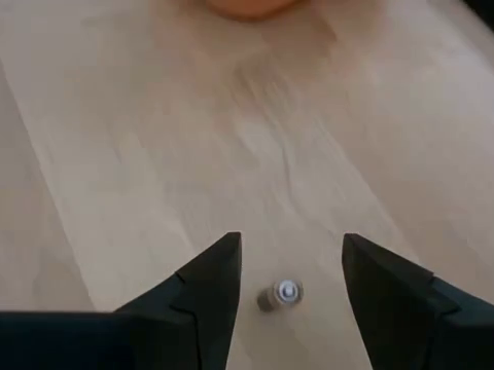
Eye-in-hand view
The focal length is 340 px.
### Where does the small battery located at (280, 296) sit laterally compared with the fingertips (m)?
0.005 to the left

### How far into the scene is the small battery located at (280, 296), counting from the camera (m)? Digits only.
0.108

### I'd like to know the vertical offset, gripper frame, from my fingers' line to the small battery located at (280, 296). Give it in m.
0.015 down

